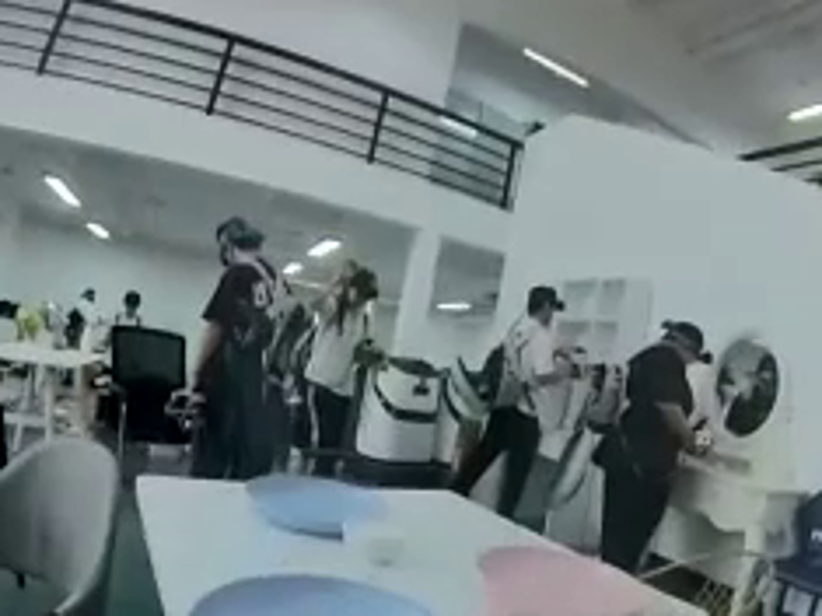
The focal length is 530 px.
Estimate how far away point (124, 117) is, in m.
3.530
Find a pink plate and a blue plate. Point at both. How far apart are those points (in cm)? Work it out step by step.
Pink plate: pixel (592, 589), depth ≈ 73.0 cm
Blue plate: pixel (295, 495), depth ≈ 92.0 cm
Difference in the image plane ≈ 51.0 cm
Depth difference = 92.0 − 73.0 = 19.0 cm
Total distance = √(difference in the image plane² + depth difference²) = √(51.0² + 19.0²) = 54.4 cm
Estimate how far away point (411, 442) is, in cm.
418.4
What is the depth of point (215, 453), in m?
2.136
